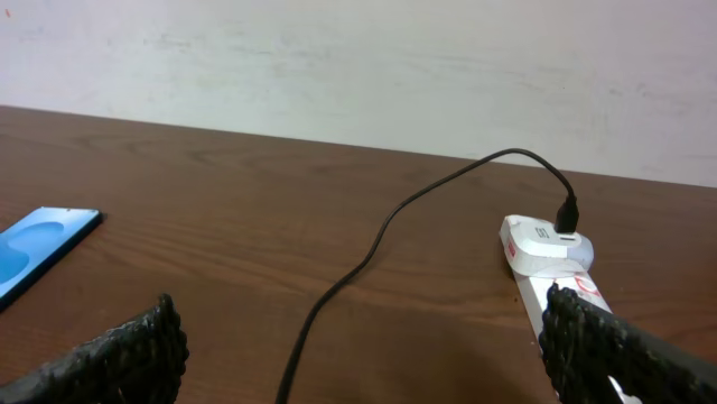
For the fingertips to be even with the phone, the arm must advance 23.8 cm.
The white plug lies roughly 27.2 cm from the fingertips.
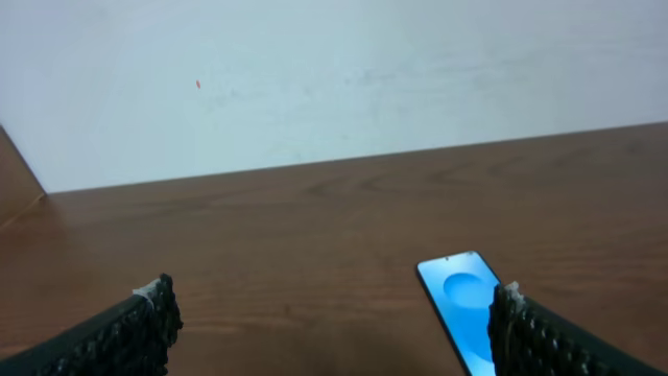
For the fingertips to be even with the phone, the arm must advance 20.6 cm.
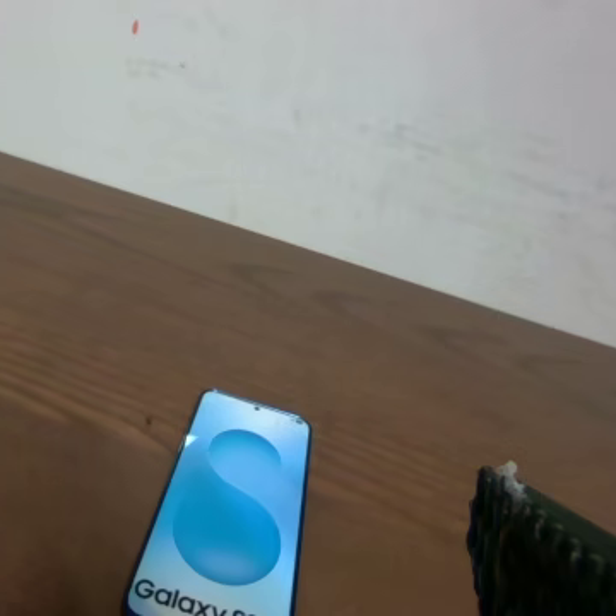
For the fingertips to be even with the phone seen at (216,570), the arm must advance 10.7 cm.
